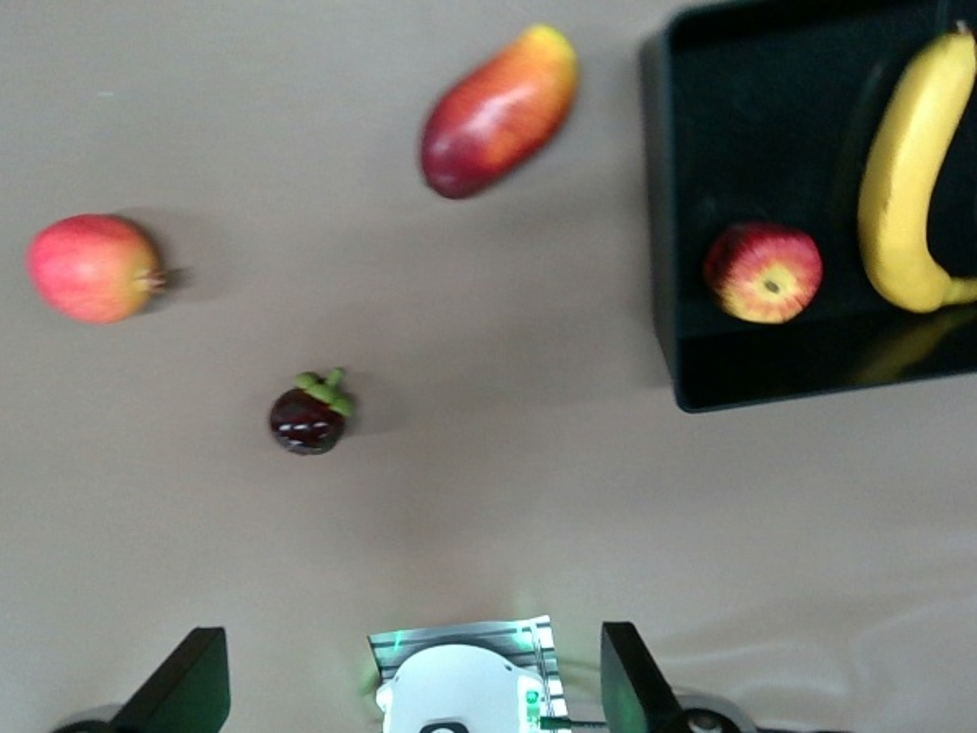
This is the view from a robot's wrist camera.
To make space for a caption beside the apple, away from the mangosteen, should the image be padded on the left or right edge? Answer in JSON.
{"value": "right"}
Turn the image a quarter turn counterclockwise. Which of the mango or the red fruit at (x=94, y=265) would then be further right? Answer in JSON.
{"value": "the red fruit"}
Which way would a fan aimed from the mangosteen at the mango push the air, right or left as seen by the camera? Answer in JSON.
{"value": "right"}
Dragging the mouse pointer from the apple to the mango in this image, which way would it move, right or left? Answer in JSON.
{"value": "left"}
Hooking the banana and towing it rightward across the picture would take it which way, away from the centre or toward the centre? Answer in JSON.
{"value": "away from the centre"}
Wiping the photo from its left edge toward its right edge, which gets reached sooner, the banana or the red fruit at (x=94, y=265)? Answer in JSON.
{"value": "the red fruit"}
